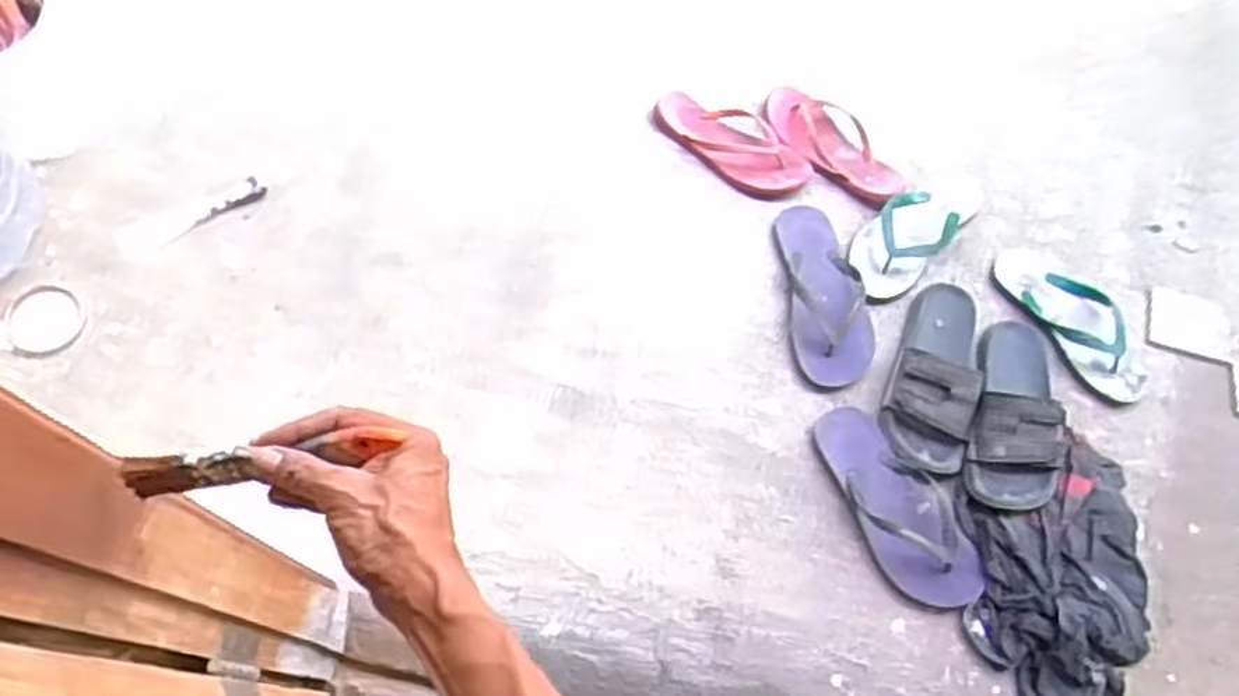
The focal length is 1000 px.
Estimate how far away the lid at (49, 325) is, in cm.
129.2
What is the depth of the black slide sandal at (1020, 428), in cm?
125.4
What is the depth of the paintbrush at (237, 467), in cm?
56.0
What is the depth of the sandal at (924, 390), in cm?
127.6
